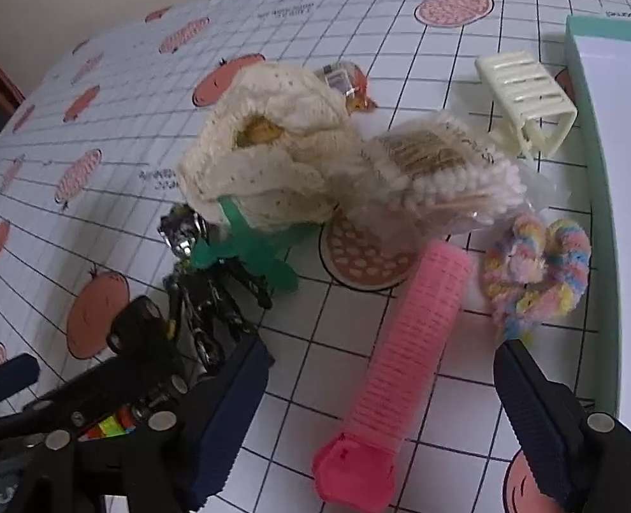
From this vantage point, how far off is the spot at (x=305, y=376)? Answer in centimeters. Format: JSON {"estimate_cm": 17}
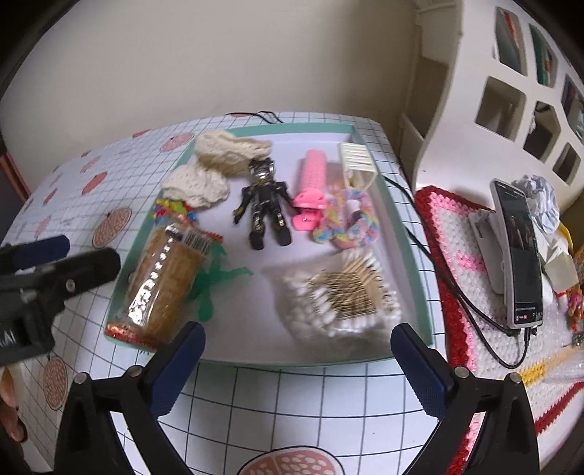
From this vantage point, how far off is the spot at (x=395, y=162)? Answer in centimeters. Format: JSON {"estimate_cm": 27}
